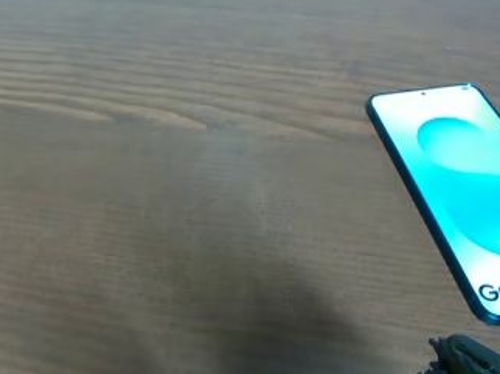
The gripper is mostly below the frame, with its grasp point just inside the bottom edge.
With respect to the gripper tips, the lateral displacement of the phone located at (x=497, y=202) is 159 millimeters right.
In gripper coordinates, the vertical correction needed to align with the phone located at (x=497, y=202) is 51 millimeters down.
